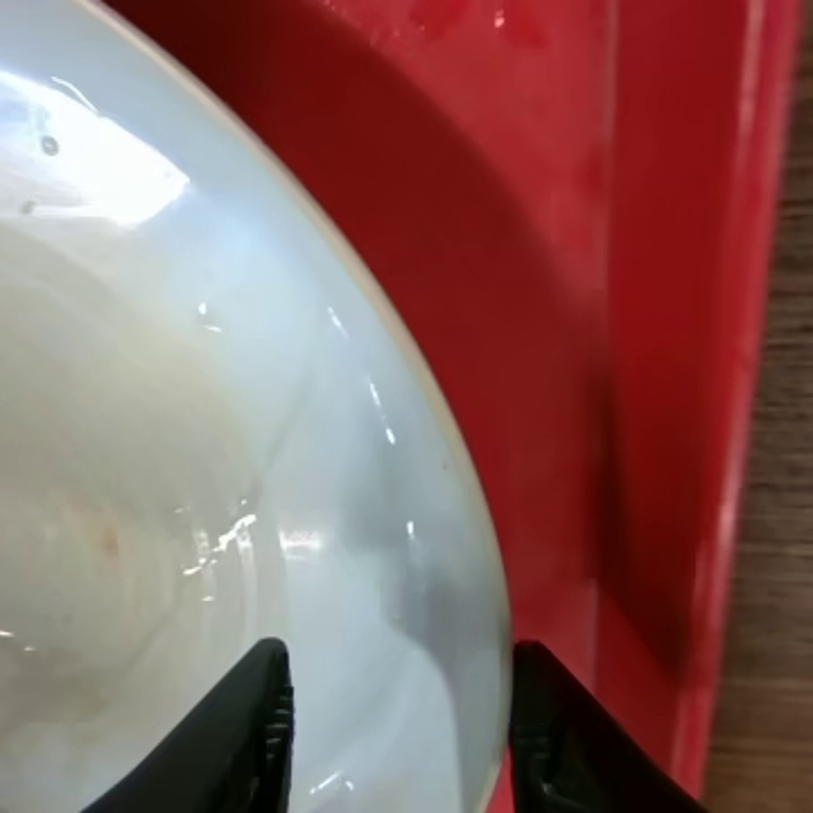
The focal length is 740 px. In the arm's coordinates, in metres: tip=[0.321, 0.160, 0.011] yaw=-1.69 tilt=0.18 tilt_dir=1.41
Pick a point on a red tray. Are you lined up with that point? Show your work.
Red tray: at (529, 143)
Spot straight below the gripper: (413, 614)
Gap right in the picture ≈ 0.011 m
Gap up in the picture ≈ 0.064 m
Picture right, in the arm's axes = (cos(yaw), sin(yaw)) = (cos(-1.69), sin(-1.69)) = (-0.119, -0.993)
Picture up, in the arm's axes = (-sin(yaw), cos(yaw)) = (0.993, -0.119)
Move = gap right × picture right + gap up × picture up = 0.011 × (-0.119, -0.993) + 0.064 × (0.993, -0.119) = (0.062, -0.019) m
Goal = tip + move = (0.321, 0.160) + (0.062, -0.019) = (0.383, 0.141) m
Distance to move = √(0.062² + (-0.019)²) = 0.065 m
Lined up (within 0.02 m)? 0.065 ≥ 0.02, so no
